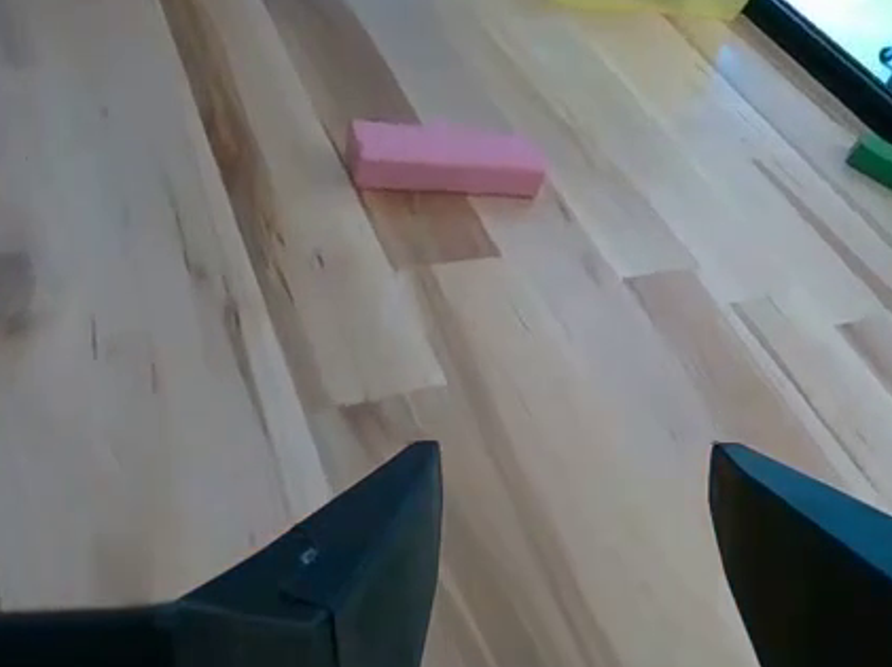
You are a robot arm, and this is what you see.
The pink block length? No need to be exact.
It measures roughly 76 millimeters.

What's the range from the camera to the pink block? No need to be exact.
Estimated at 261 millimeters.

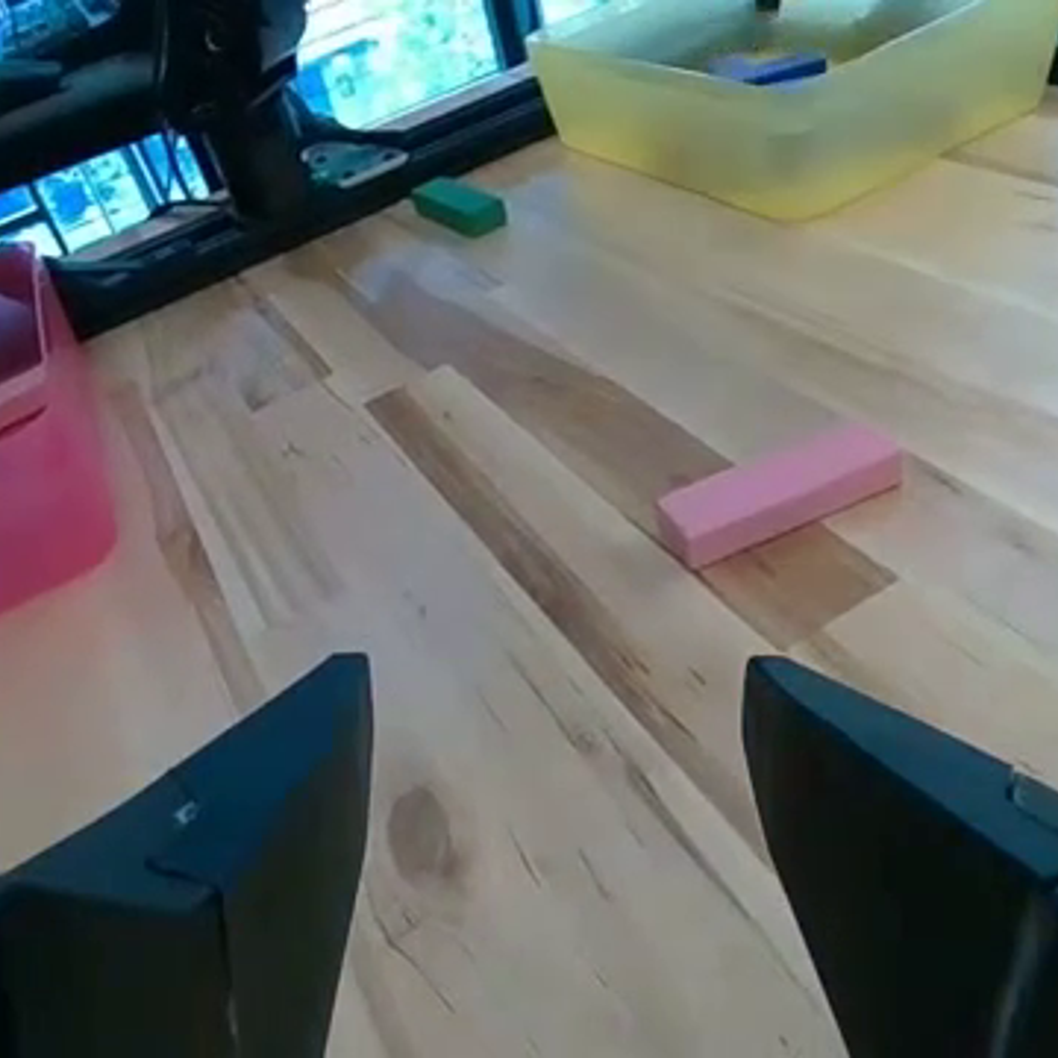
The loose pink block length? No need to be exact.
It measures roughly 78 millimeters.

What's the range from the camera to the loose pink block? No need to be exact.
Estimated at 294 millimeters.

